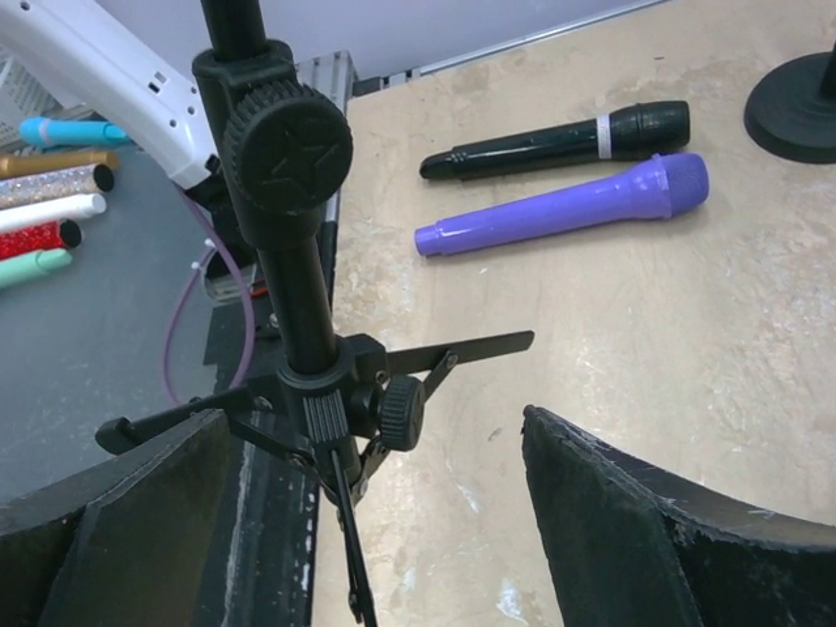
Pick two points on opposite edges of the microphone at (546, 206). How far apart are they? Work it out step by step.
Actual size: about 22.1 cm
Edges: (425, 226), (706, 180)
Size in pixels = sqrt((706 - 425)^2 + (226 - 180)^2) = 285 px
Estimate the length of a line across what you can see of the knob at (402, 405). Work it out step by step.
Actual size: about 2.0 cm
Edges: (397, 449), (406, 376)
Size in pixels = sqrt((406 - 397)^2 + (449 - 376)^2) = 74 px
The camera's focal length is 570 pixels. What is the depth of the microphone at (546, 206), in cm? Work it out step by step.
Distance = focal length * actual size / size in pixels = 570 * 22.1 / 285 = 44.2 cm
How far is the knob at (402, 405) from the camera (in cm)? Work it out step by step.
Distance = focal length * actual size / size in pixels = 570 * 2.0 / 74 = 15.4 cm
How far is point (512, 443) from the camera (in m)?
0.411
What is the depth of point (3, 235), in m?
0.731
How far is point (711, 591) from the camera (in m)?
0.063
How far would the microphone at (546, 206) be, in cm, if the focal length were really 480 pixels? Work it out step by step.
Distance = focal length * actual size / size in pixels = 480 * 22.1 / 285 = 37.2 cm
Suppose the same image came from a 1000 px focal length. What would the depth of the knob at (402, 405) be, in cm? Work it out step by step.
Distance = focal length * actual size / size in pixels = 1000 * 2.0 / 74 = 27.0 cm
